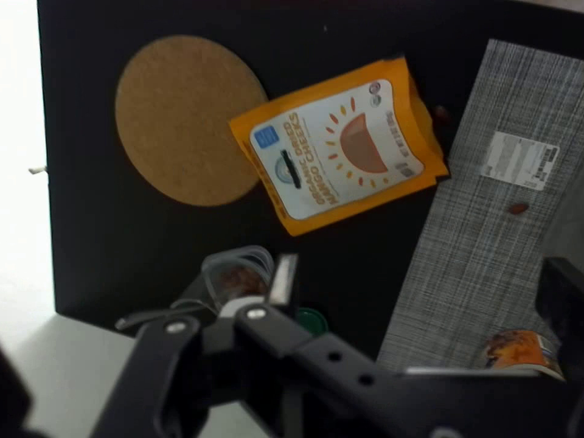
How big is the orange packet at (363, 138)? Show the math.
True span ≈ 18.4 cm
Edge pixels: (260, 177), (428, 114)
Apparent span = √((428 - 260)² + (177 - 114)²) = 179 px
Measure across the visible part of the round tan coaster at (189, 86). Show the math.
True span ≈ 17.7 cm
Edge pixels: (180, 201), (197, 37)
Apparent span = √((197 - 180)² + (201 - 37)²) = 165 px
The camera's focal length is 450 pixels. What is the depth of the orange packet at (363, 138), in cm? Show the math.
Depth = focal length × true span / apparent span = 450 × 18.4 / 179 = 46.3 cm
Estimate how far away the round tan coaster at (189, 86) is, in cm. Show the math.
Depth = focal length × true span / apparent span = 450 × 17.7 / 165 = 48.3 cm
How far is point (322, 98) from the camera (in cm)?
42.1
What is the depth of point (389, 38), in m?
0.41
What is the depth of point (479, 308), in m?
0.49
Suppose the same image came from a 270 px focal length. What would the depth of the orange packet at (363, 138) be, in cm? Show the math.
Depth = focal length × true span / apparent span = 270 × 18.4 / 179 = 27.8 cm
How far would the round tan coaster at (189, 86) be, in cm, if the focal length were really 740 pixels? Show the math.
Depth = focal length × true span / apparent span = 740 × 17.7 / 165 = 79.4 cm
